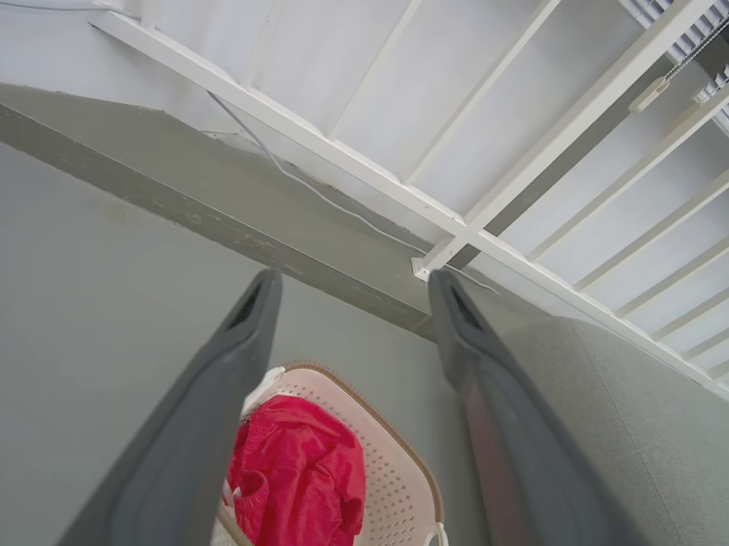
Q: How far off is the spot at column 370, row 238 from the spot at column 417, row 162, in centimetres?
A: The distance from the spot at column 417, row 162 to the spot at column 370, row 238 is 24cm.
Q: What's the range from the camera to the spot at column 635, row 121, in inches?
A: In camera coordinates, the spot at column 635, row 121 has a depth of 35in.
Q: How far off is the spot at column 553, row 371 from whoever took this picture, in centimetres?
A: Along the camera's viewing axis, the spot at column 553, row 371 is 63cm out.
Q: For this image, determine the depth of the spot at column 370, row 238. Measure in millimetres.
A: The range from the camera to the spot at column 370, row 238 is 944mm.
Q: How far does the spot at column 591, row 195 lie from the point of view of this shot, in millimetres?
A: The camera sees the spot at column 591, row 195 at a depth of 1027mm.
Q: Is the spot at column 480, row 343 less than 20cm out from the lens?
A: yes
